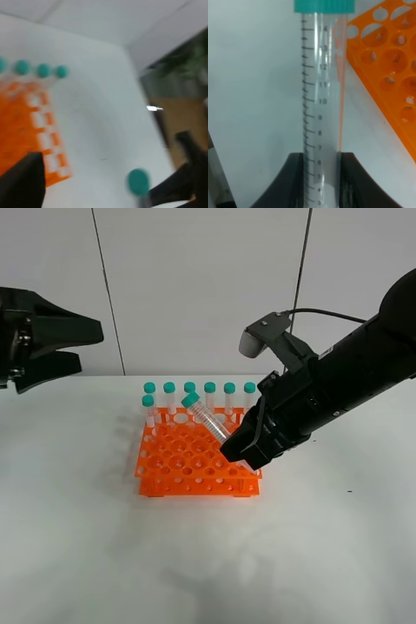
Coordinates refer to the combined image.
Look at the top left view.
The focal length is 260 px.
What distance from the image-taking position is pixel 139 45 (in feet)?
3.269

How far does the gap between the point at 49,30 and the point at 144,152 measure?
42.9cm

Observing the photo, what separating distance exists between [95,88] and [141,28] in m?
0.289

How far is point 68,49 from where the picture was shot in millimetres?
727

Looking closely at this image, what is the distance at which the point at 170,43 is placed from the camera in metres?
1.063

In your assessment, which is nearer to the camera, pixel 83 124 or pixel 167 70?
pixel 83 124

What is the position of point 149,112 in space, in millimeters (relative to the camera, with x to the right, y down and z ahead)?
(149, 29, 862)

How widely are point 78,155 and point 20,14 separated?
0.365m

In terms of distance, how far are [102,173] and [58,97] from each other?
0.203m

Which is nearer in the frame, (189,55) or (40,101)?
(40,101)

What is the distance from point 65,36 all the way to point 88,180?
404mm

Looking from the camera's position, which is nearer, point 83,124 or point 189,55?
point 83,124

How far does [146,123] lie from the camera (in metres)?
0.824

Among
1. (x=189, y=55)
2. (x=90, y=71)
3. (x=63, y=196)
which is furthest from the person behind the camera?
(x=189, y=55)

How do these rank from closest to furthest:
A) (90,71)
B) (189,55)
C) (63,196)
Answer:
(63,196) → (90,71) → (189,55)

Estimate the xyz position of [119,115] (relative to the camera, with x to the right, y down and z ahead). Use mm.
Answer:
(44, 34, 746)

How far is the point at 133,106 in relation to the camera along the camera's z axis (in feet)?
2.680

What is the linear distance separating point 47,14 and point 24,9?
62 millimetres

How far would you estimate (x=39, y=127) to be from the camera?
0.546m

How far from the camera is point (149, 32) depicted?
91.5 cm

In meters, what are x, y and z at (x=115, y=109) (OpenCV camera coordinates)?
(0.031, 0.017, 0.746)

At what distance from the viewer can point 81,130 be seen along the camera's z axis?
62.4 centimetres

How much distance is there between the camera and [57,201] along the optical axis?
1.650 feet
